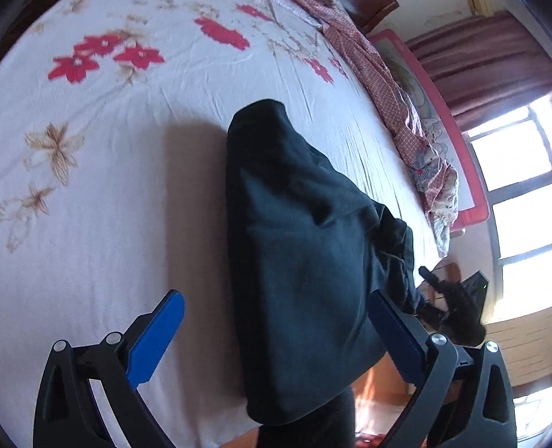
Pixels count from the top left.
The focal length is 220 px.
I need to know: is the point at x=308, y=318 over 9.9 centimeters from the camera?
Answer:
Yes
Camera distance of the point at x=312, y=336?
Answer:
Close to 15.8 centimeters.
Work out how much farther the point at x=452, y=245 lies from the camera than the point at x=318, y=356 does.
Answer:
Around 135.8 centimeters deeper.
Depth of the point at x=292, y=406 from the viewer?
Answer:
About 12.9 centimeters from the camera.
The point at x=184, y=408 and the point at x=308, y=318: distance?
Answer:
They're about 12.2 centimeters apart.
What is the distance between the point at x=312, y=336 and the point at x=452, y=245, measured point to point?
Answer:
204.8 centimeters
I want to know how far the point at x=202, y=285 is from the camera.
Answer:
15.4 centimeters.
